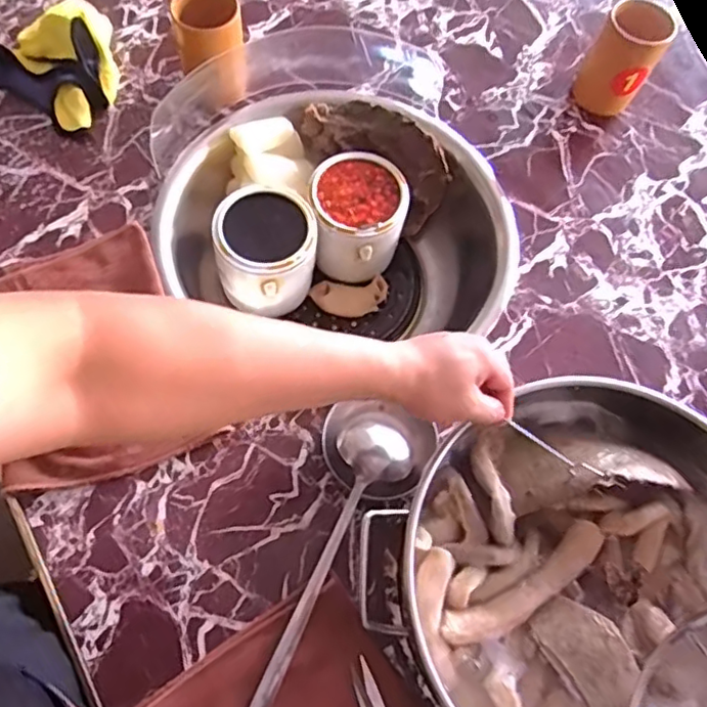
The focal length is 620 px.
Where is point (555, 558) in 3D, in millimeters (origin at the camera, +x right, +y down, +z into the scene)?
(189, 192, 590)

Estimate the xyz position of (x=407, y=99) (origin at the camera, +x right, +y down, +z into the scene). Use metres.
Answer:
(0.077, -0.361, 0.875)

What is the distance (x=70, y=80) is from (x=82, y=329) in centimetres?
63.0

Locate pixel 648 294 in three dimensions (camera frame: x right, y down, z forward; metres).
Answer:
(0.362, -0.073, 0.772)

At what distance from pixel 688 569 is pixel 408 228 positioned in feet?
1.767

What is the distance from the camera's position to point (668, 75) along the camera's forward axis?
0.926 m

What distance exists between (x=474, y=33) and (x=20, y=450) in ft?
2.925

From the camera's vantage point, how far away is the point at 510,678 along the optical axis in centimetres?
53.8

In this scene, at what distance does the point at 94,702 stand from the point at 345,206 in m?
0.586

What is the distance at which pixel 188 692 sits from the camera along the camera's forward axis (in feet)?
1.820

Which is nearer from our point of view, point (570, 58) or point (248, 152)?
point (248, 152)

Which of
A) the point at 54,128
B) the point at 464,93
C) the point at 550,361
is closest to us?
the point at 550,361

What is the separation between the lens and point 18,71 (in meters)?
0.812

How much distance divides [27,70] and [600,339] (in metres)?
0.817

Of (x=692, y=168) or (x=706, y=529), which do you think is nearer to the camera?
(x=706, y=529)

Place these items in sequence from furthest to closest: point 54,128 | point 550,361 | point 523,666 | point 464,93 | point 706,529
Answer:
point 464,93
point 54,128
point 550,361
point 706,529
point 523,666

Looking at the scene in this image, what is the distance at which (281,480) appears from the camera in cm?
64.2

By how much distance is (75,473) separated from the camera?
61.6cm

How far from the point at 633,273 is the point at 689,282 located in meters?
0.069

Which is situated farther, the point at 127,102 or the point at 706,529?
the point at 127,102

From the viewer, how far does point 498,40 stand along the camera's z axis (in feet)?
3.056

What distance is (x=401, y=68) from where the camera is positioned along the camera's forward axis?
87.8 centimetres

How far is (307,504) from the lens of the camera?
0.634 m
